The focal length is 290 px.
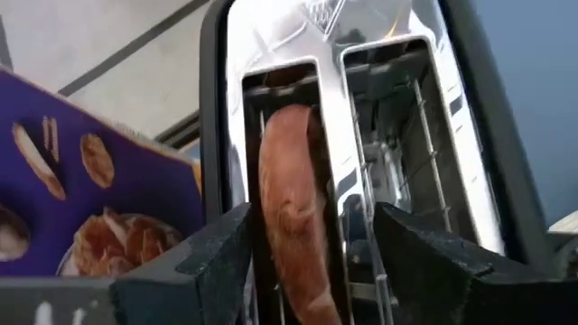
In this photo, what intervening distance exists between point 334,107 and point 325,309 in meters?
0.080

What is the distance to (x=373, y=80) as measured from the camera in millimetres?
139

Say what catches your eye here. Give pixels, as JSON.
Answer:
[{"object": "toast slice", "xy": [289, 208]}]

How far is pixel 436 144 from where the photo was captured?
0.411ft

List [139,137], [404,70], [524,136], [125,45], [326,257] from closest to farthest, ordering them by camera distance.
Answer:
[326,257] < [404,70] < [139,137] < [524,136] < [125,45]

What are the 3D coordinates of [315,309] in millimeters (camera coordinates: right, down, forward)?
(9, 51, 104)

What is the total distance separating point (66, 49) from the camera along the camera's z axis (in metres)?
1.640

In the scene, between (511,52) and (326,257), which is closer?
(326,257)

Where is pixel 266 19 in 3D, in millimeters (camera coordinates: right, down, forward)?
(-12, -72, 142)

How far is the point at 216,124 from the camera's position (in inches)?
5.19

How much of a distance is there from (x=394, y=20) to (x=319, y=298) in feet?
0.397

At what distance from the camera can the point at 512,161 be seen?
0.109 m

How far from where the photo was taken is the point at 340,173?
0.113 m

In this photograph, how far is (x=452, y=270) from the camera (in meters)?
0.063

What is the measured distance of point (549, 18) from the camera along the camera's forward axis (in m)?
0.284

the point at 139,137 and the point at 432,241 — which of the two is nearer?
the point at 432,241

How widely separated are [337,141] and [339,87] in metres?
0.027

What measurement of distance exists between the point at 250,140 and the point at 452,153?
0.084 metres
